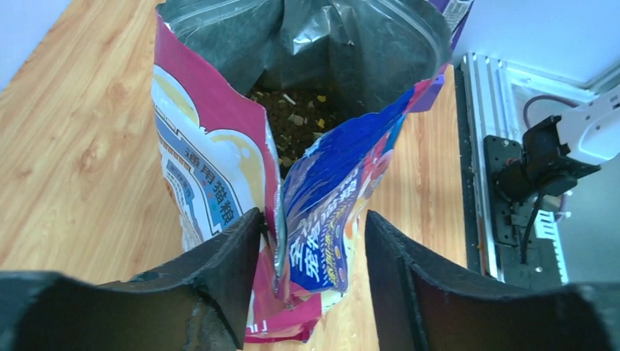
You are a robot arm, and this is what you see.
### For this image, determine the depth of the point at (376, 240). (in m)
0.122 meters.

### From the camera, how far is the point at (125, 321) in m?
0.047 meters.

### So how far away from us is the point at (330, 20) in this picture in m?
0.269 meters.

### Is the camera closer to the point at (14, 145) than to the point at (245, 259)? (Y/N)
N.

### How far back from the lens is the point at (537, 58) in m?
0.662 meters.

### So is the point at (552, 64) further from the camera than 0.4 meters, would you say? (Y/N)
Y.

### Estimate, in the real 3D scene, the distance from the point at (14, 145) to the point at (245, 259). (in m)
0.488 meters.

